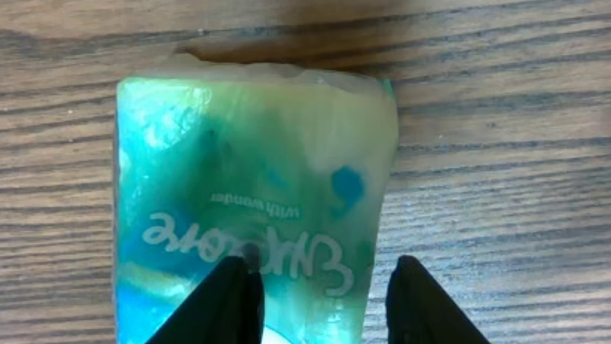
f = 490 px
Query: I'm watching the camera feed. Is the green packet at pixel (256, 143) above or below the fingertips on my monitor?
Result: above
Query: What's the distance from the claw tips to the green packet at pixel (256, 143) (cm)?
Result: 3.1
